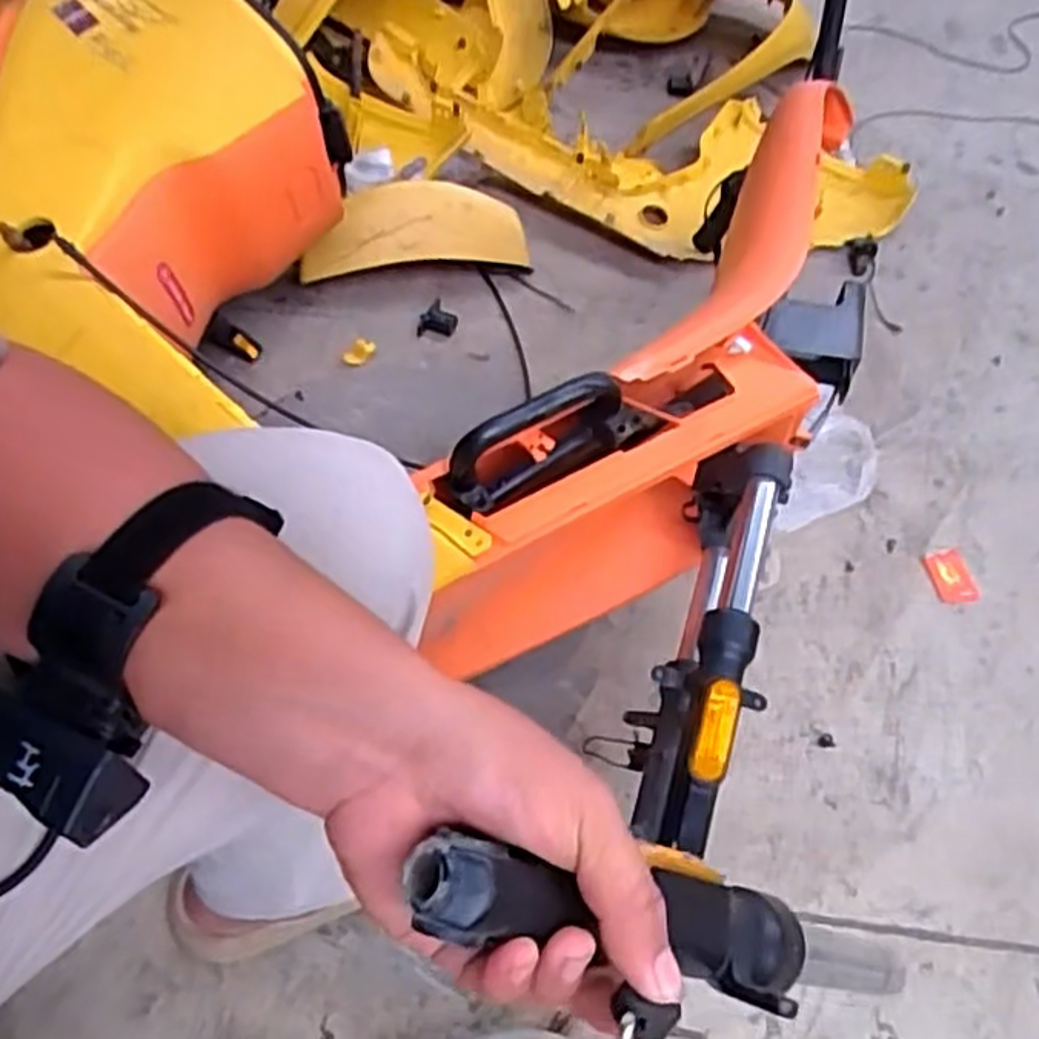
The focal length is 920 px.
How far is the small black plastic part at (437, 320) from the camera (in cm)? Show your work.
Edges: (418, 318), (458, 318)
True span ~ 5.1 cm
Span in pixels = 458 - 418 = 40 px
Depth = focal length * true span / span in pixels = 920 * 5.1 / 40 = 117.3 cm
